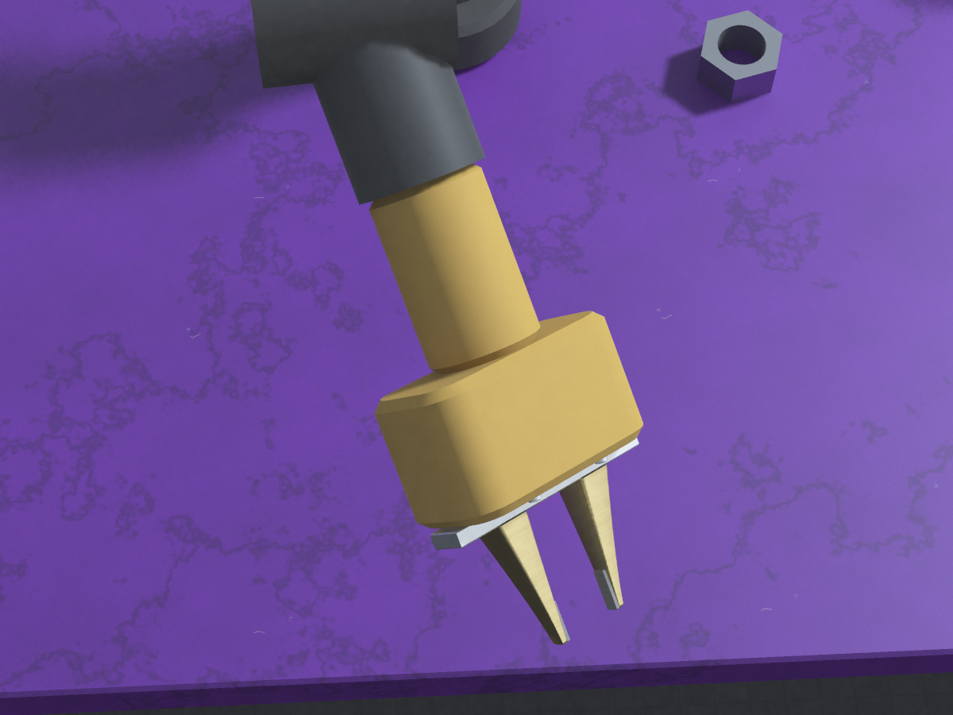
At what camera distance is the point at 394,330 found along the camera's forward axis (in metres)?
0.929

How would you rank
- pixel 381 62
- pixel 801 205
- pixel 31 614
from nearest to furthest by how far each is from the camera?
pixel 381 62 → pixel 31 614 → pixel 801 205

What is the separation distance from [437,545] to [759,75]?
0.404 m

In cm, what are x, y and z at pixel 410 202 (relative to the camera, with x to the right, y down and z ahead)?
(-2.2, -5.2, 65.5)

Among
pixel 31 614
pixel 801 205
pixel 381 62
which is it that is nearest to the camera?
pixel 381 62

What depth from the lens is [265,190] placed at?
0.964m

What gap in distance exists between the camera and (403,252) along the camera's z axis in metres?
0.661

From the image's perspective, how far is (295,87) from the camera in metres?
0.992

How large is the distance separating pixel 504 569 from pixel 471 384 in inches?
2.93

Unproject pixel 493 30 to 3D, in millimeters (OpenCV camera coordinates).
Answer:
(9, -165, 978)

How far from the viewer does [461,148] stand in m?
0.656

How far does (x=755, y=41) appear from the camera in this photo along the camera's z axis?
3.261 ft

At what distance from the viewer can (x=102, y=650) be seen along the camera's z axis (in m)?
0.854

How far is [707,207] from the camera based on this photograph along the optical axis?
37.86 inches

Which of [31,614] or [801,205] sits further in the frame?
[801,205]

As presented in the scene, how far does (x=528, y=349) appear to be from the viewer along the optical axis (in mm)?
667

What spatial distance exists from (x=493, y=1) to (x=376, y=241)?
0.449 feet

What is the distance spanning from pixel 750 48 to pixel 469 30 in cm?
14.8

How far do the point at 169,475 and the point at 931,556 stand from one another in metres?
0.349

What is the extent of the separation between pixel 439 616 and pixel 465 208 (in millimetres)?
264

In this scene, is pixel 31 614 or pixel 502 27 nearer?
pixel 31 614

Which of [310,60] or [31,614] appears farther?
[31,614]

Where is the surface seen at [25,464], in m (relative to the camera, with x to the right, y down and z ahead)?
(-0.208, 0.049, 0.895)
